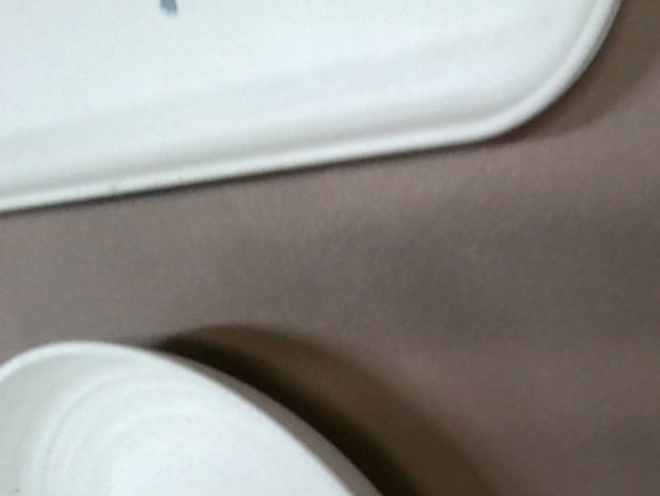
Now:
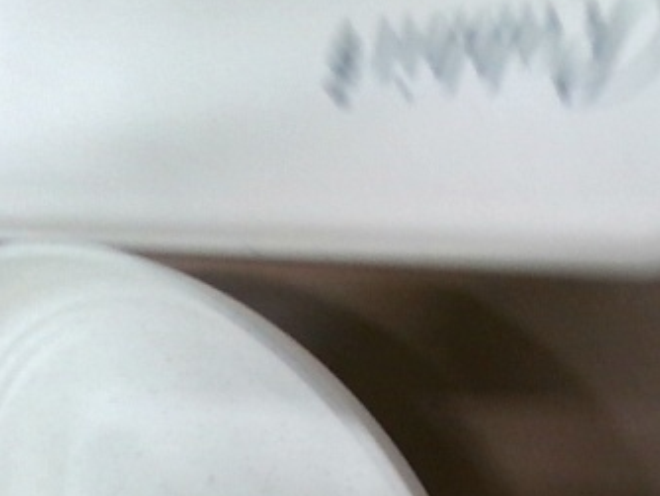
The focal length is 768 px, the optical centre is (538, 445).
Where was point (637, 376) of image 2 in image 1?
[520, 255]
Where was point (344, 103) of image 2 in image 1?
[173, 6]
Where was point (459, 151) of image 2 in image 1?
[294, 37]
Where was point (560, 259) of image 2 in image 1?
[415, 138]
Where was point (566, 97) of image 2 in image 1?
out of view
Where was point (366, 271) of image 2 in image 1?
[236, 192]
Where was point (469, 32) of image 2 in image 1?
out of view
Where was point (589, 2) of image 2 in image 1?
out of view
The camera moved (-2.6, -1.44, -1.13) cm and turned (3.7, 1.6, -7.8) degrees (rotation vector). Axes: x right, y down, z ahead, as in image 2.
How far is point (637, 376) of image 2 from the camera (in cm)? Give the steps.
Same point in image 1: (520, 255)
Lens distortion: small
Without the rotation = (520, 255) rotated by (-3.7, -1.6, 7.8) degrees = (521, 305)
Shift in x = 521 - 637 = -116 px
Pixels from centre = 521 - 538 = -17 px
Depth = (focal length * move right - pixels from centre * move ahead) / shift = (768 * (-2.6) - (-17) * (-1.13)) / (-116) = (-1996.8 - 19.21) / (-116) = -2016.01 / (-116) = 17.4 cm
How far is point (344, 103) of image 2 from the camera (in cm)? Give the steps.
Same point in image 1: (173, 6)
Lens distortion: small
Without the rotation = (173, 6) rotated by (-3.7, -1.6, 7.8) degrees = (219, 19)
Shift in x = 219 - 344 = -125 px
Pixels from centre = 219 - 538 = -319 px
Depth = (focal length * move right - pixels from centre * move ahead) / shift = (768 * (-2.6) - (-319) * (-1.13)) / (-125) = (-1996.8 - 360.47) / (-125) = -2357.27 / (-125) = 18.9 cm
